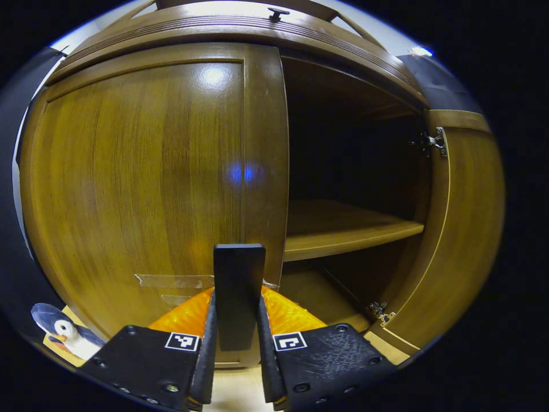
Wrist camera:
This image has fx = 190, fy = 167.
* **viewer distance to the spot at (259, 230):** 13.4 centimetres
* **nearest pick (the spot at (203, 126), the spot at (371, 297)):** the spot at (203, 126)
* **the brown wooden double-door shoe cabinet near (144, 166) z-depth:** 9.9 centimetres
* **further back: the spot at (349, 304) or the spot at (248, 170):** the spot at (349, 304)
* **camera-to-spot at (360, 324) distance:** 29.6 centimetres
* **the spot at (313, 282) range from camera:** 48.4 centimetres
